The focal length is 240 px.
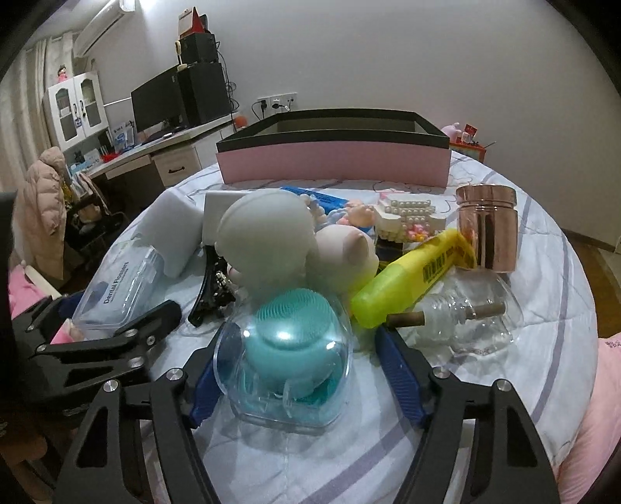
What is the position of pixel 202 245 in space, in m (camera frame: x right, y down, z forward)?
(-0.078, -0.016, 0.168)

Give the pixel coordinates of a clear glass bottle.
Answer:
(466,322)

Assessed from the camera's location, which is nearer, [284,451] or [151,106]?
[284,451]

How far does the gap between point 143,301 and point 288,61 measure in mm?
1413

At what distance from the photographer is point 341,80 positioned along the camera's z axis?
989 millimetres

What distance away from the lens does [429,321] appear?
0.318 feet

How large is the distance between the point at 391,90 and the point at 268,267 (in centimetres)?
135.9

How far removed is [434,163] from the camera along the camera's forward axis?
0.657 ft

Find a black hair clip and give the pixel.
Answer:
(214, 291)

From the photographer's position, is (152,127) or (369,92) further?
(152,127)

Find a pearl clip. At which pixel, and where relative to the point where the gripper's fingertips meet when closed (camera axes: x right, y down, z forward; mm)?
(408, 217), offset (52, -61, -15)

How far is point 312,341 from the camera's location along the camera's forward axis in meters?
0.08

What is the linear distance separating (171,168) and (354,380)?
1251 millimetres

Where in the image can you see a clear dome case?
(287, 349)

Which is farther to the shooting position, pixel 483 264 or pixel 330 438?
pixel 483 264

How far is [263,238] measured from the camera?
9.8cm

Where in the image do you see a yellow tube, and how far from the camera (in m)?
[411,283], 0.106 m

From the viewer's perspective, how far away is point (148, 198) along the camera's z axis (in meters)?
1.94

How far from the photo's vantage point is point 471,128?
937 millimetres

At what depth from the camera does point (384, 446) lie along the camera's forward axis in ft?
0.23

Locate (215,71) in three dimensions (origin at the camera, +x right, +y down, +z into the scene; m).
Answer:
(-0.501, -1.077, 0.929)

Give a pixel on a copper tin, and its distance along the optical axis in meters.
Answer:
(487, 229), 0.100 meters

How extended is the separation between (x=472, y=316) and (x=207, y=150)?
123.1 centimetres
